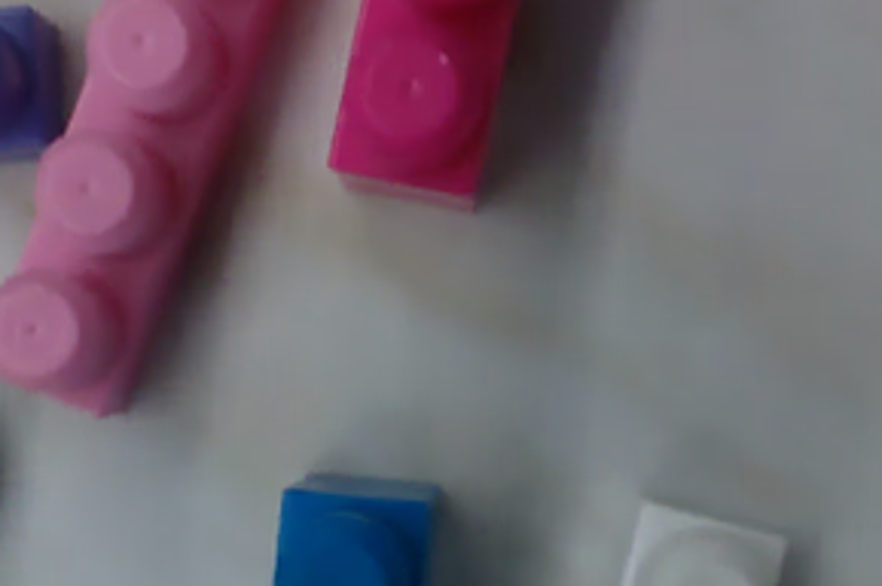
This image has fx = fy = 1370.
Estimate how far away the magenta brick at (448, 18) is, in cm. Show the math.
Real size ≈ 3.1 cm
Endpoints: (364, 1), (510, 32)
Apparent size = √((510 − 364)² + (32 − 1)²) = 149 px
Depth = focal length × real size / apparent size = 1370 × 3.1 / 149 = 28.5 cm
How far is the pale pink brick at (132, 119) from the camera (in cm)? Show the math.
Real size ≈ 3.5 cm
Endpoints: (76, 99), (225, 154)
Apparent size = √((225 − 76)² + (154 − 99)²) = 159 px
Depth = focal length × real size / apparent size = 1370 × 3.5 / 159 = 30.2 cm
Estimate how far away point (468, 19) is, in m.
0.275
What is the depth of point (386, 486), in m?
0.305
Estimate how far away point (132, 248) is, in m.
0.299
